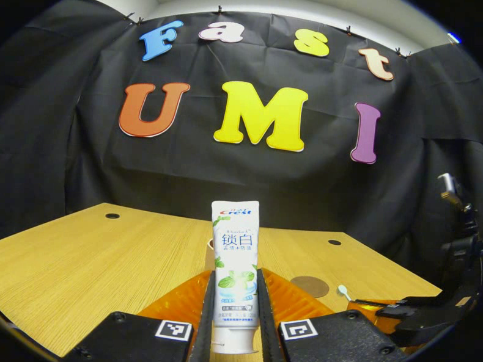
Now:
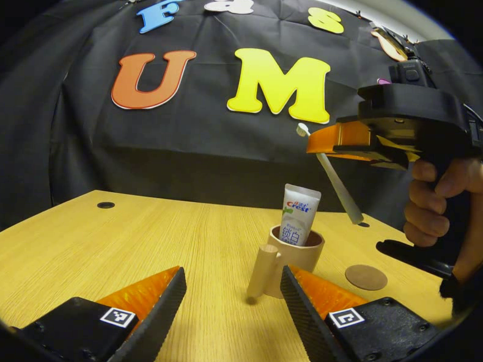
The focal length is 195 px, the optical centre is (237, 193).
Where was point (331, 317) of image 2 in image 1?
on the gripper
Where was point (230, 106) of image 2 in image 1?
[216, 137]
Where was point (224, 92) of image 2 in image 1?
[211, 124]
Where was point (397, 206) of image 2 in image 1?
[374, 225]
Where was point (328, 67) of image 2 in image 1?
[306, 96]
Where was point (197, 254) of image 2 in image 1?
[175, 256]
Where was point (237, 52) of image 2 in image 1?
[224, 86]
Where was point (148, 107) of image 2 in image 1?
[150, 135]
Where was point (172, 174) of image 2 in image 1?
[167, 194]
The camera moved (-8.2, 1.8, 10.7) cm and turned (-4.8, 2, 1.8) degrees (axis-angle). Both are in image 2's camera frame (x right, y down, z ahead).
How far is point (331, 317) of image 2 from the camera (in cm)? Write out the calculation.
Match in image 1: it moves with the camera, so can't triangulate
Depth ≈ 6.5 cm
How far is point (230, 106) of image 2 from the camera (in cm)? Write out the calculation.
Match in image 1: (216, 137)
Lens distortion: too large to triangulate
Depth ≈ 51.4 cm
